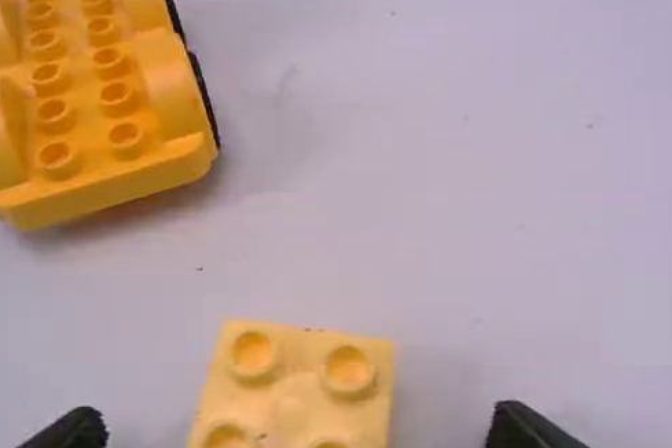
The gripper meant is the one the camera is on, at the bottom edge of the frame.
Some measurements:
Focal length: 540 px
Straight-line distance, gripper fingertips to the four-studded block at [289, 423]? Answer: 1.2 centimeters
